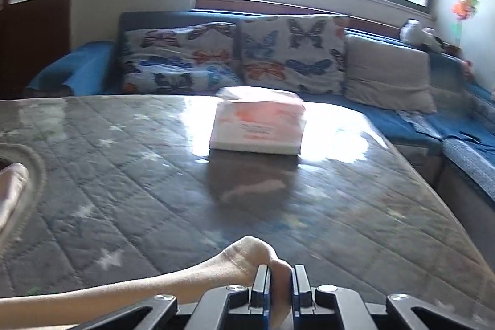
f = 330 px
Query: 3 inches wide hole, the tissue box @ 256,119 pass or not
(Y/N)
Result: N
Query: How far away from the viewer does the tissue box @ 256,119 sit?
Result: 388 millimetres
